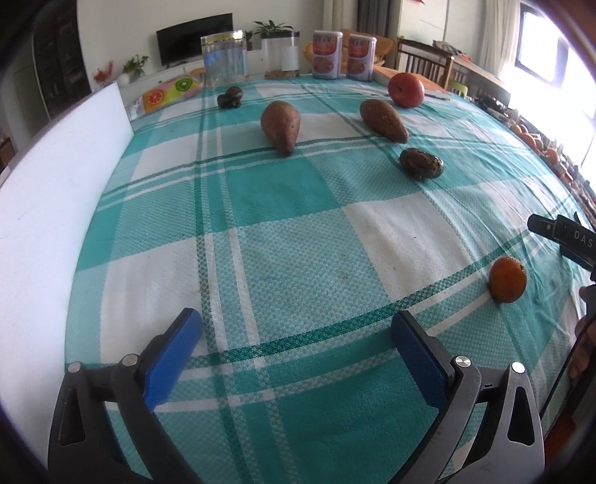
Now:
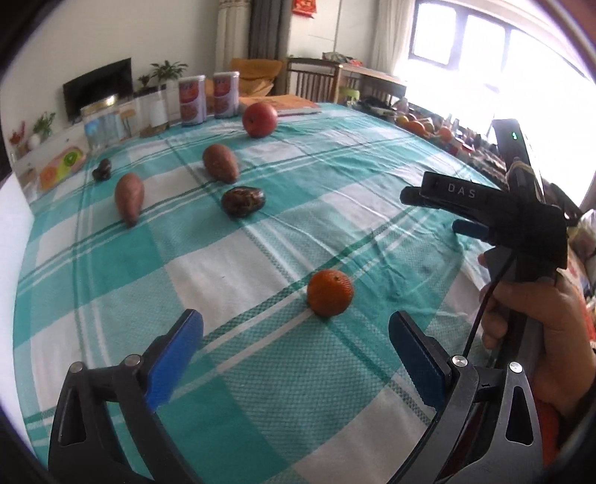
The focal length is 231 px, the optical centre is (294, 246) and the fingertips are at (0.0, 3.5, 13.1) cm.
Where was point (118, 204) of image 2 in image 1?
[266, 130]
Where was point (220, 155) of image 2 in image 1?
[389, 111]
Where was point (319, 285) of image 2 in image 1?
[509, 269]
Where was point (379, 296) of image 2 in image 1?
[529, 296]
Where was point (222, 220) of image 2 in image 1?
[399, 177]
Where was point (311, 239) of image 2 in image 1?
[481, 223]
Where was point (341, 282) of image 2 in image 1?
[523, 271]
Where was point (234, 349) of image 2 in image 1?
[431, 321]
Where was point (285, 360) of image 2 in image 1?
[472, 340]
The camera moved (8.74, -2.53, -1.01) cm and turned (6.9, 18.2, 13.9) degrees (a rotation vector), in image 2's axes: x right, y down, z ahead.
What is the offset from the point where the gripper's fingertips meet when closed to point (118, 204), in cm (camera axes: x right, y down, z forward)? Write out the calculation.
Match in image 1: (266, 130)
Lens distortion: too large to triangulate
Estimated depth ≈ 19.7 cm
Right of the camera ≈ -19.6 cm
Down from the camera ≈ -4.6 cm
From the fingertips = (right, down, depth) − fingertips = (-19.6, -4.6, 19.7) − (0.0, 3.5, 13.1) = (-19.6, -8.1, 6.6) cm
Between the fingers? no
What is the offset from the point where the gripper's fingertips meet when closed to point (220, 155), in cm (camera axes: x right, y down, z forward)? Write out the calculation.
Match in image 1: (389, 111)
Lens distortion: too large to triangulate
Estimated depth ≈ 25.6 cm
Right of the camera ≈ -9.1 cm
Down from the camera ≈ -11.1 cm
From the fingertips = (right, down, depth) − fingertips = (-9.1, -11.1, 25.6) − (0.0, 3.5, 13.1) = (-9.1, -14.6, 12.5) cm
Between the fingers? no
